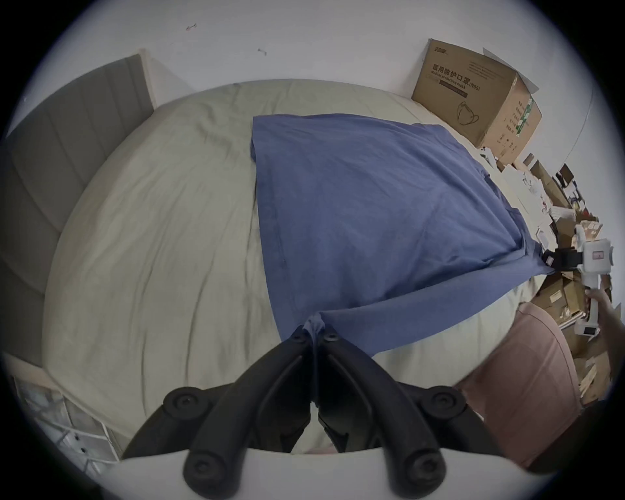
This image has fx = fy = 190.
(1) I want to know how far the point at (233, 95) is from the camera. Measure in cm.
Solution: 45.6
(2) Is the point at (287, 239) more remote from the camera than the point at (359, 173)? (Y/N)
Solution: N.
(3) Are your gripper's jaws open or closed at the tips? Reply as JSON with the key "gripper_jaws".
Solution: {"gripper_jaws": "closed"}
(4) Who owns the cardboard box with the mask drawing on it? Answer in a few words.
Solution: Can't tell from the photo.
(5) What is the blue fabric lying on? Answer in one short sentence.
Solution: The blue fabric is lying on a bed with a pale beige-green sheet.
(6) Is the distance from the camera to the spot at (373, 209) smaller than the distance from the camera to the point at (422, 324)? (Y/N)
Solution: N.
